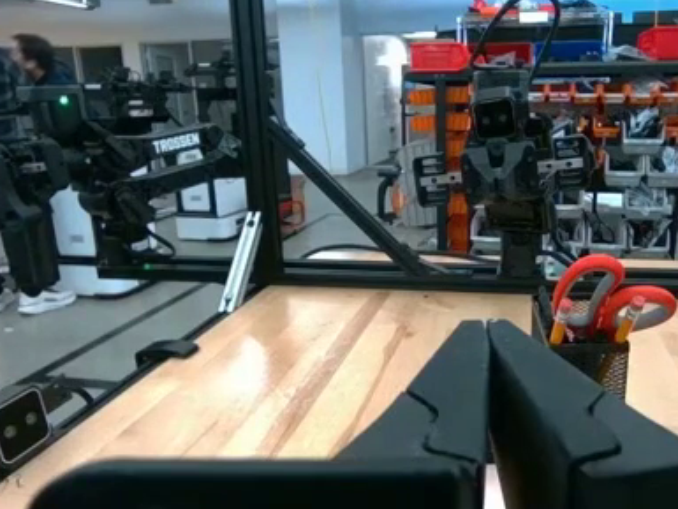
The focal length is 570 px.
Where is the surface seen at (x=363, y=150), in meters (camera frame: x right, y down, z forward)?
(0.235, -0.919, 5.108)

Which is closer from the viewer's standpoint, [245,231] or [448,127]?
[245,231]

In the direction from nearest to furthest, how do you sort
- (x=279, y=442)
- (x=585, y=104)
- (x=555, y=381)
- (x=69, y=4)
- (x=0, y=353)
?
(x=555, y=381)
(x=279, y=442)
(x=585, y=104)
(x=0, y=353)
(x=69, y=4)

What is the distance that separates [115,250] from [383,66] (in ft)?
14.497

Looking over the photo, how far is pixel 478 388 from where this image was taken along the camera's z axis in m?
0.075

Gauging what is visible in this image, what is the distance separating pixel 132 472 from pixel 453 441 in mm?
35

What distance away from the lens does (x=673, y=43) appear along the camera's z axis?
1.947m

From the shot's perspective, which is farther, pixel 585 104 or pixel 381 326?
pixel 585 104

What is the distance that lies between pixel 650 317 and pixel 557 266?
438 mm

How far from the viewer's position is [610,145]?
203.7cm

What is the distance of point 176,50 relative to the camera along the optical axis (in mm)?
4962

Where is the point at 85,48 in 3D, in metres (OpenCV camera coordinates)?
(-2.082, -1.723, 5.122)

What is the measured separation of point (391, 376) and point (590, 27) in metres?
3.609

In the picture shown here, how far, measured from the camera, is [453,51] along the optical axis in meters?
2.511

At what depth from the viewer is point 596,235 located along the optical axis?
2.162m

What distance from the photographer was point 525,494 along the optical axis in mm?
75

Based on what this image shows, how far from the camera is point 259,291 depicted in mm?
822

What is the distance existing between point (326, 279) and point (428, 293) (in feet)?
0.485

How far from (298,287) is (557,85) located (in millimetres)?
1725

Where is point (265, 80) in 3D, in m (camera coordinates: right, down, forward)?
(-0.096, -0.235, 0.793)

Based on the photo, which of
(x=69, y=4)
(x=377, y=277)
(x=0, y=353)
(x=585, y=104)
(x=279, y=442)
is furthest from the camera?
(x=69, y=4)

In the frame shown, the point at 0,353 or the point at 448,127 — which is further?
the point at 0,353

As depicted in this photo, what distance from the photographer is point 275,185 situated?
81.6cm
